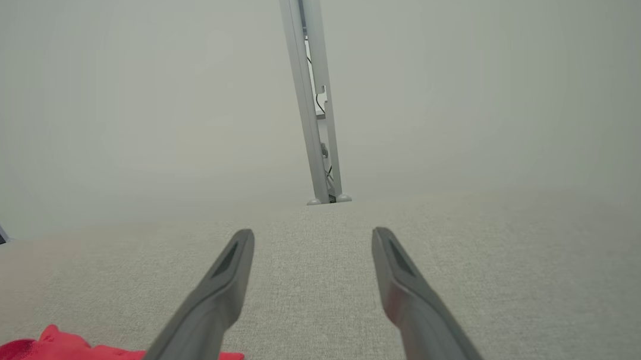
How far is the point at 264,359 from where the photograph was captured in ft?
0.66

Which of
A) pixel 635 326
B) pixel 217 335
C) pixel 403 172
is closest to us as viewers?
pixel 217 335

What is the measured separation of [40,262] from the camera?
38.7cm

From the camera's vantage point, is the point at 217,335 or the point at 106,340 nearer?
the point at 217,335

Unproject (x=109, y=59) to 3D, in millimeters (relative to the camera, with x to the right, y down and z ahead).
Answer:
(-467, -269, 627)

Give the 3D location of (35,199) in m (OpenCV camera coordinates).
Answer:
(-0.803, 0.054, 0.771)

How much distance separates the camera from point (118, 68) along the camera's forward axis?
2.081 ft

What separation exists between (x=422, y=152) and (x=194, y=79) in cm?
53.9

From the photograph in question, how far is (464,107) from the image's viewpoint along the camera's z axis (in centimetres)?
63.3

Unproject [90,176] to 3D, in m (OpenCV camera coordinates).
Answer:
(-0.607, -0.009, 0.742)

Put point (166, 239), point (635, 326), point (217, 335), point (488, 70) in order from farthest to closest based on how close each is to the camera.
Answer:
point (488, 70) → point (166, 239) → point (635, 326) → point (217, 335)

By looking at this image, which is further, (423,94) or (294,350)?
(423,94)

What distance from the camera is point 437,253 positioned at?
0.934ft

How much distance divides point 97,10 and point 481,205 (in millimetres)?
802

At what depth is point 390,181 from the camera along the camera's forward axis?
72.2 centimetres

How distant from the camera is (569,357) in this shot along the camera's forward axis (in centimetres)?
17.6

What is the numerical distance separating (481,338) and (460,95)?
54.5 centimetres

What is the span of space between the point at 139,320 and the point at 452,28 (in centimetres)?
67.4

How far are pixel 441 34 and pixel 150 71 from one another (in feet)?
2.03

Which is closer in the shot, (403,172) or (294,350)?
(294,350)

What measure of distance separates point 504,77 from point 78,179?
3.425 feet

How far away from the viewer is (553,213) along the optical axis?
0.33 m

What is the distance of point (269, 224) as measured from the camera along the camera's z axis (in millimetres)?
393
